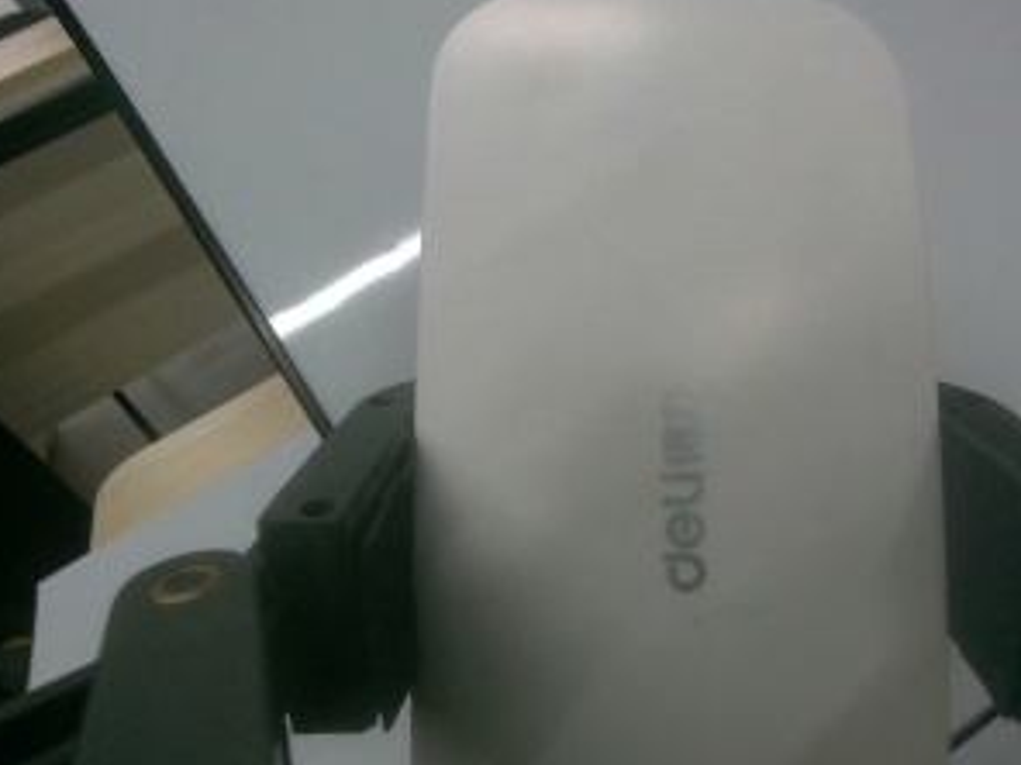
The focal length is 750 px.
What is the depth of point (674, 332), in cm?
8.8
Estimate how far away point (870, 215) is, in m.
0.091
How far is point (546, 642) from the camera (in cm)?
8.3
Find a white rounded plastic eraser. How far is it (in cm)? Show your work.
Location: (681, 546)
Opposite edges: (419, 392), (933, 392)
Apparent size = 933 - 419 = 514 px
Real size: about 6.1 cm
Distance from the camera = focal length * real size / apparent size = 750 * 6.1 / 514 = 8.9 cm
